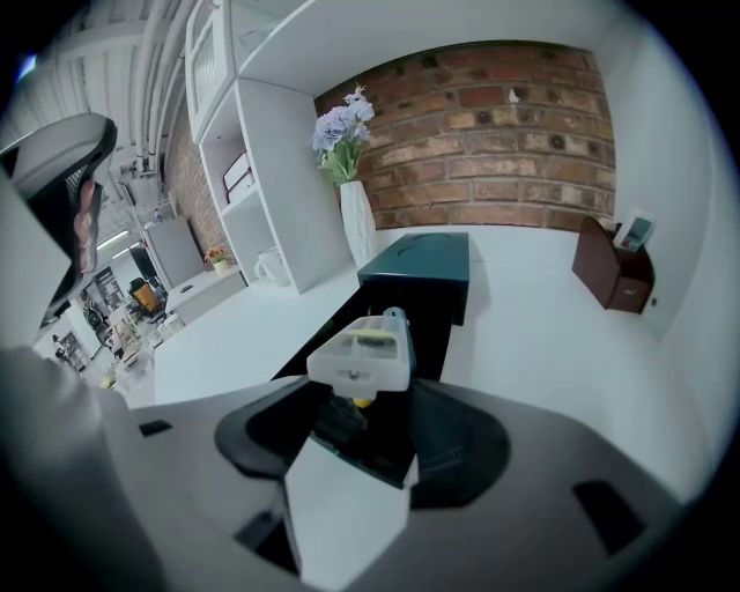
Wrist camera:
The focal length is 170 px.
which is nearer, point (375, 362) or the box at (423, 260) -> Point (375, 362) is closer to the camera.
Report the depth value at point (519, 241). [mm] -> I'd estimate 291 millimetres.
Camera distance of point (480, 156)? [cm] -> Depth: 29.8 centimetres.
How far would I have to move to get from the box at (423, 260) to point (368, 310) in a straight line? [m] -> Somewhere around 0.111 metres.
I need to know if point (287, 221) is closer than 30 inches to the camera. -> Yes
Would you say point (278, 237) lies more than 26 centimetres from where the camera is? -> Yes
